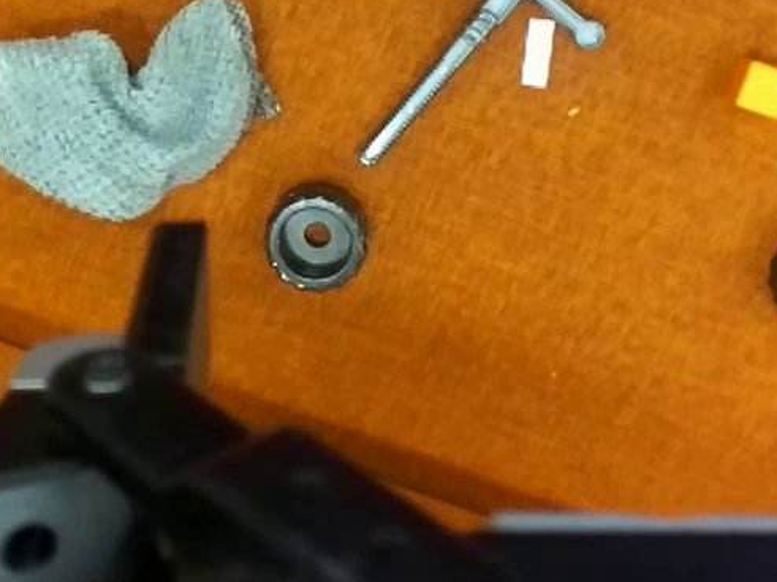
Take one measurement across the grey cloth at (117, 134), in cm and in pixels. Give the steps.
Real span ≈ 10.7 cm
Endpoints: (98, 34), (134, 217)
Span in pixels = √((134 − 98)² + (217 − 34)²) = 187 px
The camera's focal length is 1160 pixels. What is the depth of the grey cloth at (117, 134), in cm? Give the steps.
Distance from the camera = focal length × real span ÷ span in pixels = 1160 × 10.7 ÷ 187 = 66.4 cm
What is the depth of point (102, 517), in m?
0.11
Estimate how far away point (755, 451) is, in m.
0.69
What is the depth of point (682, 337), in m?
0.68
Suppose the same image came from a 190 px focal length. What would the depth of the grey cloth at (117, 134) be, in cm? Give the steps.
Distance from the camera = focal length × real span ÷ span in pixels = 190 × 10.7 ÷ 187 = 10.9 cm
